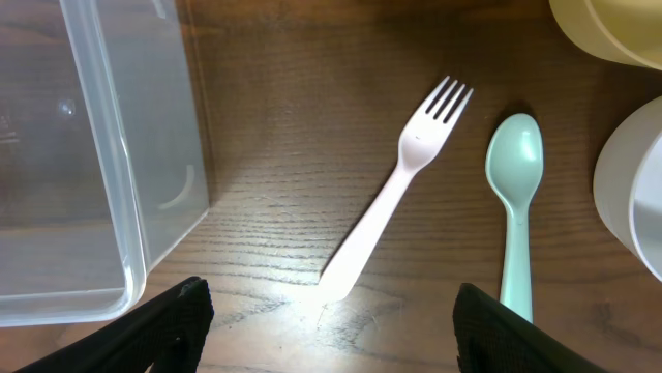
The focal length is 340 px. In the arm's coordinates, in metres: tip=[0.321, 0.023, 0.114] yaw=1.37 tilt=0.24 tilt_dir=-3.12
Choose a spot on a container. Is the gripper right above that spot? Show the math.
Container: at (93, 248)
Where the gripper would land: (339, 200)
Error right in the picture ≈ -0.177 m
Error up in the picture ≈ -0.040 m
Picture right, in the arm's axes = (cos(yaw), sin(yaw)) = (cos(1.37), sin(1.37)) = (0.199, 0.980)
Picture up, in the arm's axes = (-sin(yaw), cos(yaw)) = (-0.980, 0.199)
Move = error right × picture right + error up × picture up = -0.177 × (0.199, 0.980) + (-0.040) × (-0.980, 0.199) = (0.004, -0.181) m
New position = tip + move = (0.321, 0.023) + (0.004, -0.181) = (0.325, -0.158) m
Length of the move = √(0.004² + (-0.181)²) = 0.181 m
Lined up (within 0.02 m)? 0.181 ≥ 0.02, so no
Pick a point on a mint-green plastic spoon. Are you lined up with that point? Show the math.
Mint-green plastic spoon: at (513, 164)
Where the gripper would land: (339, 200)
Error right in the picture ≈ 0.104 m
Error up in the picture ≈ 0.027 m
Picture right, in the arm's axes = (cos(yaw), sin(yaw)) = (cos(1.37), sin(1.37)) = (0.199, 0.980)
Picture up, in the arm's axes = (-sin(yaw), cos(yaw)) = (-0.980, 0.199)
Move = error right × picture right + error up × picture up = 0.104 × (0.199, 0.980) + 0.027 × (-0.980, 0.199) = (-0.006, 0.107) m
New position = tip + move = (0.321, 0.023) + (-0.006, 0.107) = (0.315, 0.130) m
Length of the move = √((-0.006)² + 0.107²) = 0.107 m
Lined up (within 0.02 m)? 0.107 ≥ 0.02, so no
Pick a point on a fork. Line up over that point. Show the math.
Fork: at (435, 117)
Where the gripper would land: (339, 200)
Error right in the picture ≈ 0.057 m
Error up in the picture ≈ 0.054 m
Picture right, in the arm's axes = (cos(yaw), sin(yaw)) = (cos(1.37), sin(1.37)) = (0.199, 0.980)
Picture up, in the arm's axes = (-sin(yaw), cos(yaw)) = (-0.980, 0.199)
Move = error right × picture right + error up × picture up = 0.057 × (0.199, 0.980) + 0.054 × (-0.980, 0.199) = (-0.042, 0.067) m
New position = tip + move = (0.321, 0.023) + (-0.042, 0.067) = (0.279, 0.090) m
Length of the move = √((-0.042)² + 0.067²) = 0.079 m
Already lined up (within 0.02 m)? 0.079 ≥ 0.02, so no
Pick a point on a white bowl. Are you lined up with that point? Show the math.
White bowl: at (628, 167)
Where the gripper would land: (339, 200)
Error right in the picture ≈ 0.148 m
Error up in the picture ≈ 0.030 m
Picture right, in the arm's axes = (cos(yaw), sin(yaw)) = (cos(1.37), sin(1.37)) = (0.199, 0.980)
Picture up, in the arm's axes = (-sin(yaw), cos(yaw)) = (-0.980, 0.199)
Move = error right × picture right + error up × picture up = 0.148 × (0.199, 0.980) + 0.030 × (-0.980, 0.199) = (0.000, 0.151) m
New position = tip + move = (0.321, 0.023) + (0.000, 0.151) = (0.321, 0.174) m
Length of the move = √(0.000² + 0.151²) = 0.151 m
Lined up (within 0.02 m)? 0.151 ≥ 0.02, so no
